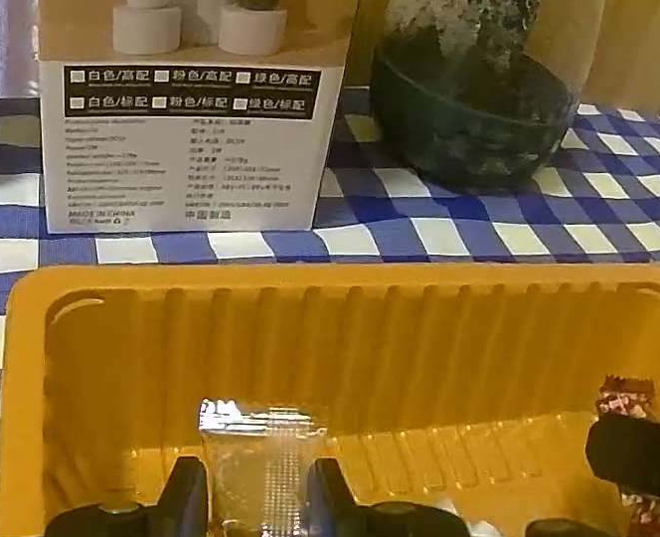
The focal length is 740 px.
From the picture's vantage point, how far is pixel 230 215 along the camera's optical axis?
0.362 metres

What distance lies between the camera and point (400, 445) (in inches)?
11.36

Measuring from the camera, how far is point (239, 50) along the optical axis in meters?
0.303

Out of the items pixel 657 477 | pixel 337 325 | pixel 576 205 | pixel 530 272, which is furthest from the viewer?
pixel 576 205

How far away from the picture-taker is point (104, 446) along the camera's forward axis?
0.805 feet

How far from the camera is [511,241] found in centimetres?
41.6

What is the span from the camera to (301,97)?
326 mm

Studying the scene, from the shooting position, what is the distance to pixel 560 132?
0.433 meters

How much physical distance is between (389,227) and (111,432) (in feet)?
0.646

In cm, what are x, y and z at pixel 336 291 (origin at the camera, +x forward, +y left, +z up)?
(25.6, -0.2, -0.8)

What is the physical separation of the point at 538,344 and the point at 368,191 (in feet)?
0.525

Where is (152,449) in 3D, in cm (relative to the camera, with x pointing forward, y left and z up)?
(26.1, 6.4, -6.6)

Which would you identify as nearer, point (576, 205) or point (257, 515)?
point (257, 515)

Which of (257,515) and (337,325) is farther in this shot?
(337,325)

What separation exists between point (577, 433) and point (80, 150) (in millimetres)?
254

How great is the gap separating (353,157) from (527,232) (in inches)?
4.44

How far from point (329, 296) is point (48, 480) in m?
0.115

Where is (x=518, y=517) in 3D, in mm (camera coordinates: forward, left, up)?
(272, -75, -96)

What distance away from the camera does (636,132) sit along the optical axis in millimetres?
590

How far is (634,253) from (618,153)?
13.3 cm

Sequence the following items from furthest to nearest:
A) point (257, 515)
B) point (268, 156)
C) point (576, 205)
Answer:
point (576, 205)
point (268, 156)
point (257, 515)

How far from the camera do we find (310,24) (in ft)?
0.993

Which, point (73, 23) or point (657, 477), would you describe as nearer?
point (657, 477)
